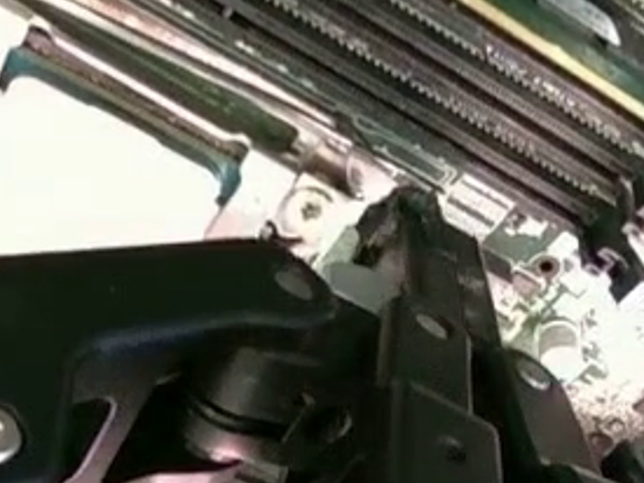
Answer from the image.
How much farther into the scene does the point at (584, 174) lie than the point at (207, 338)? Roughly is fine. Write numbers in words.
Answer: Six centimetres.
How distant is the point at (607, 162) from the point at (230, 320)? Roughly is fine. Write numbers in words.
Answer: Eight centimetres.
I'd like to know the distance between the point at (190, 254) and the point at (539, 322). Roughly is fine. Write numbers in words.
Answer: Nine centimetres.
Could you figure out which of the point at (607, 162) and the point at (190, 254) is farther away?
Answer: The point at (607, 162).
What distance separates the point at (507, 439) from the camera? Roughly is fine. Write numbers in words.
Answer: Eleven centimetres.
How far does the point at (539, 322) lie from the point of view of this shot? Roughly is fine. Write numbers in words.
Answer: Eighteen centimetres.
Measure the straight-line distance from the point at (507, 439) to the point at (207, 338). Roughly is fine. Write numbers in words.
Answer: Four centimetres.
